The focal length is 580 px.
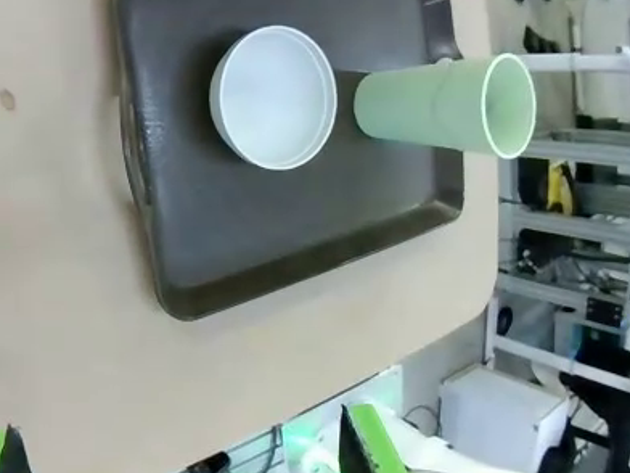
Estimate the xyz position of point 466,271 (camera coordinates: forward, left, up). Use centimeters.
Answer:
(75.6, -20.2, -4.5)

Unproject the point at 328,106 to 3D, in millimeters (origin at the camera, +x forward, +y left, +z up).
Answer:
(488, -13, 109)

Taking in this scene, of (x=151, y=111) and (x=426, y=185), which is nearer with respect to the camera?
(x=151, y=111)

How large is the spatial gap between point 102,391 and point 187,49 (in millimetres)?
293

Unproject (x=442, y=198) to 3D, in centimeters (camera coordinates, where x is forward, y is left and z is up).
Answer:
(68.1, -15.2, 4.4)

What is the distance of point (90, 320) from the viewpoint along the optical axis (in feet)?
1.43

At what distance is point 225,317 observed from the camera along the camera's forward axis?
52.1 cm

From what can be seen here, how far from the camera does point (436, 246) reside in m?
0.70

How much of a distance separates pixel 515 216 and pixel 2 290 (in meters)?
2.11

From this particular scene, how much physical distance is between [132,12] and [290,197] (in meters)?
0.22

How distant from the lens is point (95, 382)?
447 mm

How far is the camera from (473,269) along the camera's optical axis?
76.5 cm

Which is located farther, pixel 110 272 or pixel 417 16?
pixel 417 16

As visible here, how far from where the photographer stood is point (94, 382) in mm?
447

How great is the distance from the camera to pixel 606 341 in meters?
2.68

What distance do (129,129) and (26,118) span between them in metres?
0.08

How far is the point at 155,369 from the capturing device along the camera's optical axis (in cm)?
48.3

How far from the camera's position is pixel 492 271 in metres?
0.80

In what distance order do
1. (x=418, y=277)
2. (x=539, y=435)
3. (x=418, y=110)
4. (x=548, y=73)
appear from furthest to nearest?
(x=548, y=73), (x=539, y=435), (x=418, y=277), (x=418, y=110)

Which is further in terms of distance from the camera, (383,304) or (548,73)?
(548,73)

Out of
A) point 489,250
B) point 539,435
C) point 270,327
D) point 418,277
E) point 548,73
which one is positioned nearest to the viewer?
point 270,327

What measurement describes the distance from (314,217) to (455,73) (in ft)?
0.63

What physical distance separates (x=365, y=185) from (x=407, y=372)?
172.7 centimetres
